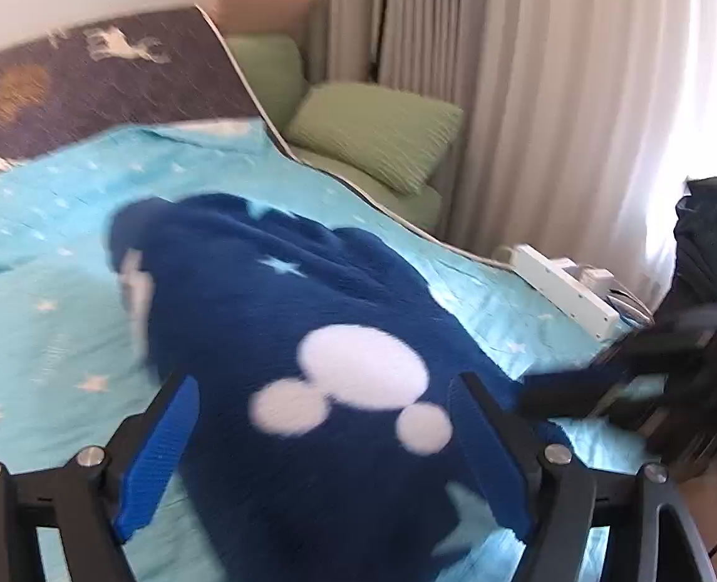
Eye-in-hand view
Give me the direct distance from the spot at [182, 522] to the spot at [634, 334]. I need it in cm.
Around 28.6 centimeters, point to point.
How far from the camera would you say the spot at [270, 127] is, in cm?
About 100.7 centimeters.
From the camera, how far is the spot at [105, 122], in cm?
Its depth is about 74.2 centimeters.
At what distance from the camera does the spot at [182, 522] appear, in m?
Maybe 0.190 meters.
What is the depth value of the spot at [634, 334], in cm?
17.1 centimeters from the camera.
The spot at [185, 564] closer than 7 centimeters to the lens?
no
